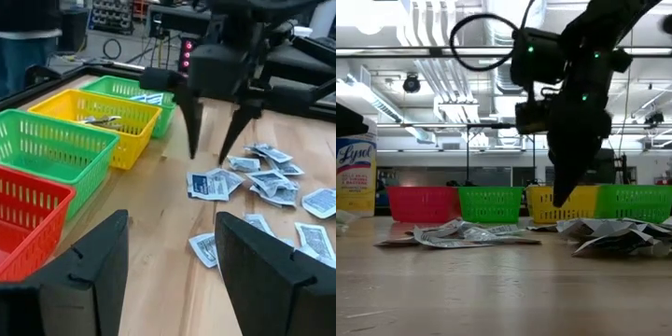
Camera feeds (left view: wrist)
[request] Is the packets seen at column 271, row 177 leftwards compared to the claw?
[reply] Nope
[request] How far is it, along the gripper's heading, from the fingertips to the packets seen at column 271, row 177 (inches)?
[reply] 10.8 in
